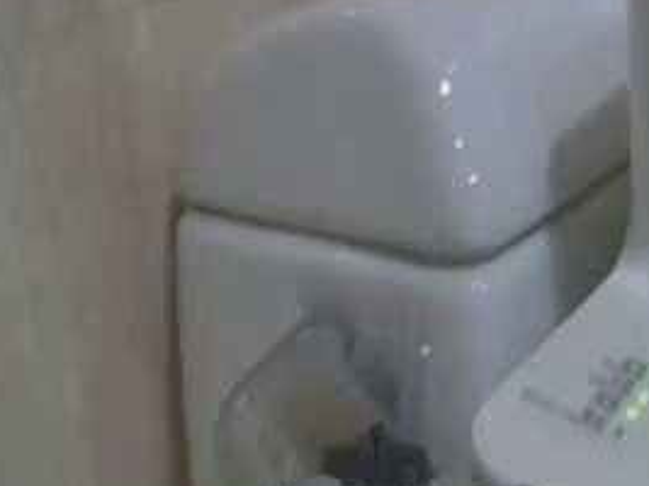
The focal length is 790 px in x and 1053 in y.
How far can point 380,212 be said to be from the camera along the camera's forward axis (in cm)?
26.2

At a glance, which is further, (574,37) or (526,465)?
(574,37)

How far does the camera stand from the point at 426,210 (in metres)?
0.249

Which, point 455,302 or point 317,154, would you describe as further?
point 317,154

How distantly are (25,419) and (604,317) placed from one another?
0.676 feet

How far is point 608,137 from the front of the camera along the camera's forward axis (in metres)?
0.283

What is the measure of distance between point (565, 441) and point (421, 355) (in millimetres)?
80

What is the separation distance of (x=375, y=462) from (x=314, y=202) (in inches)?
5.00

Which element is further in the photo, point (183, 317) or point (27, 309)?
point (183, 317)

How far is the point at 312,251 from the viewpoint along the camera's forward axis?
28.3 cm

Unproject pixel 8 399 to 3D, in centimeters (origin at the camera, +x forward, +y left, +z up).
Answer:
(28.9, 11.5, -4.3)

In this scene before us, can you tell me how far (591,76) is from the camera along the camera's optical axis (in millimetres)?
283

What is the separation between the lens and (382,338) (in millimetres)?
266

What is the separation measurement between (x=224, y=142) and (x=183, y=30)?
0.213 feet

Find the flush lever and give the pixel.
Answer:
[297, 394]

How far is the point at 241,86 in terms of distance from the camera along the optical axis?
0.302m

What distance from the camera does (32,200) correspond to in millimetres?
299

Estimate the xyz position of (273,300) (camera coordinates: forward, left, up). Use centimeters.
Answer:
(30.0, 2.0, -1.6)
